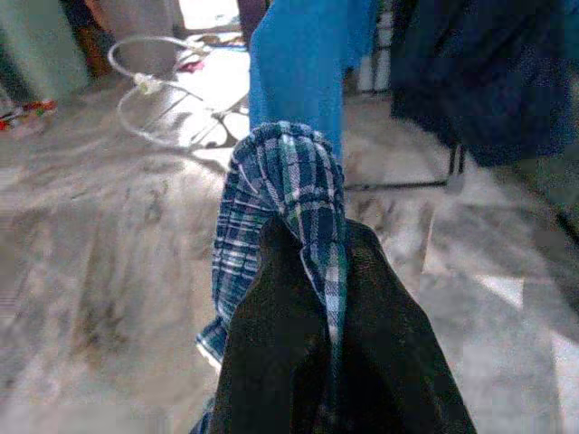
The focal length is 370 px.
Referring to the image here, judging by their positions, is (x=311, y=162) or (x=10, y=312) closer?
(x=311, y=162)

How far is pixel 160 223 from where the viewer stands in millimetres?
1180

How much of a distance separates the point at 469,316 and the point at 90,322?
938 millimetres

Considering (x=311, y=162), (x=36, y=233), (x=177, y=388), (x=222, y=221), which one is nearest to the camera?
(x=311, y=162)

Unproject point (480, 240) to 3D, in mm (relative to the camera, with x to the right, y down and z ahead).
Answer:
(546, 72, 1067)

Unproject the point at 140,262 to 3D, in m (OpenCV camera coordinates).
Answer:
(-0.442, 0.134, 1.058)

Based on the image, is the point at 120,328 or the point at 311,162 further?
the point at 120,328

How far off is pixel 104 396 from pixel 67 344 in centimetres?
18.1

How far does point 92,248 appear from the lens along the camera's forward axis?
3.641 ft

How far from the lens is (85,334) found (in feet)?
2.93

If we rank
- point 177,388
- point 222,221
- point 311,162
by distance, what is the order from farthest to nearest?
point 177,388 > point 222,221 > point 311,162

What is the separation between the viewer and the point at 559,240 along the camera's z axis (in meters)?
1.05

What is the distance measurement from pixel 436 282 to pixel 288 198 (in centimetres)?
98.3

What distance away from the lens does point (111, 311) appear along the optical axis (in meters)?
0.94

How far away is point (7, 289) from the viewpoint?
3.291 feet

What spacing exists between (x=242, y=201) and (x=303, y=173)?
0.142 ft

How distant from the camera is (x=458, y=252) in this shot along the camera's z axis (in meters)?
1.04

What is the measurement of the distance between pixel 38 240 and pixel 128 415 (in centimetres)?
68.7

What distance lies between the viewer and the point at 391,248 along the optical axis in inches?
41.84

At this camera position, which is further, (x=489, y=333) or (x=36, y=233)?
(x=36, y=233)

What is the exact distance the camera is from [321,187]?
71 millimetres

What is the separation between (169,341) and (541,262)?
995 mm

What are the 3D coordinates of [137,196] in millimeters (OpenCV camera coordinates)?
(-549, -69, 1290)
